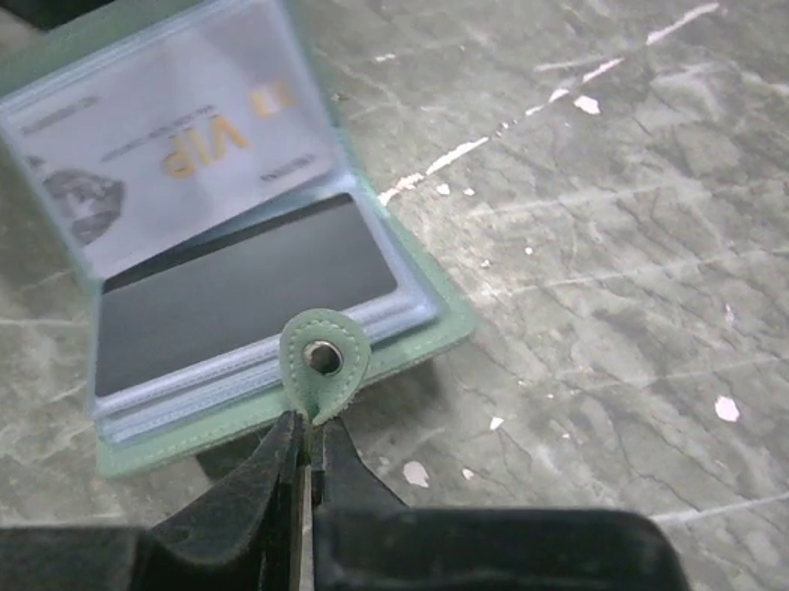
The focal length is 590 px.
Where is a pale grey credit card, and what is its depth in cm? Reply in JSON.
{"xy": [193, 121], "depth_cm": 18.0}
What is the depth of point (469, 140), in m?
0.206
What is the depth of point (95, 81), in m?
0.176
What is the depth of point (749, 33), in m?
0.208
